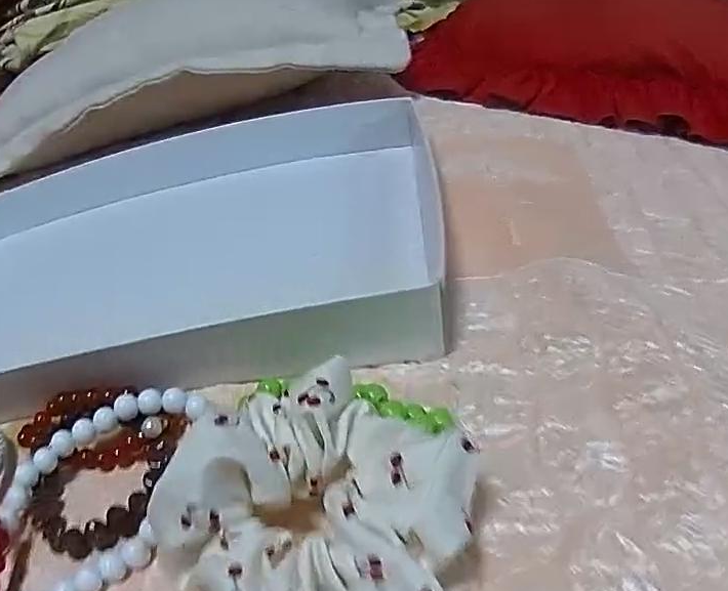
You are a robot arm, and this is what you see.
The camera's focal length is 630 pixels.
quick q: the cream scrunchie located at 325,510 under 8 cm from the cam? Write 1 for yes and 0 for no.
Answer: 0
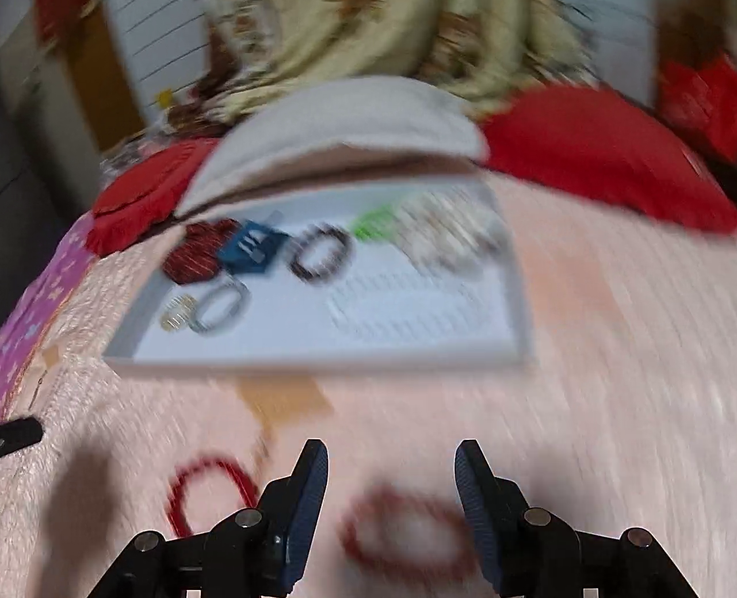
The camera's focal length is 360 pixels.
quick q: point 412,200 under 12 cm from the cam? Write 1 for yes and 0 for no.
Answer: 0
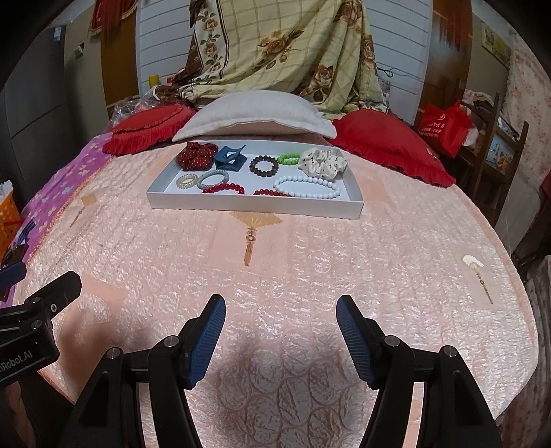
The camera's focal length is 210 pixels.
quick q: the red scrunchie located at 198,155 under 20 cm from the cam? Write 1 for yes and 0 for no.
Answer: 0
